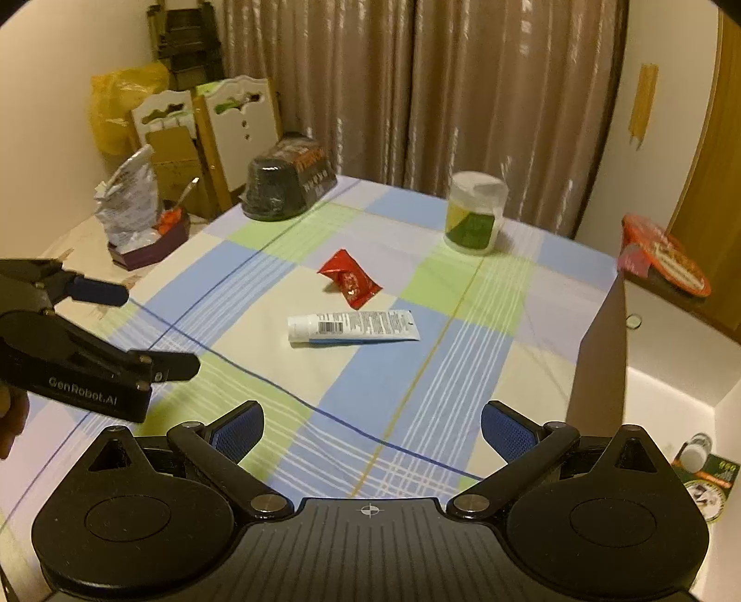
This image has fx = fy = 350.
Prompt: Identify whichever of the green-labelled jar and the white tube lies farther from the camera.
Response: The green-labelled jar.

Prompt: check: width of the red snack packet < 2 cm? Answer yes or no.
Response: No.

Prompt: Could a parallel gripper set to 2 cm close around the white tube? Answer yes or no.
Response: No.

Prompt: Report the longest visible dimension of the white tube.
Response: 14 cm.

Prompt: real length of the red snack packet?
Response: 7 cm.

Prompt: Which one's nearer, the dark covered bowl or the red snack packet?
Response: The red snack packet.

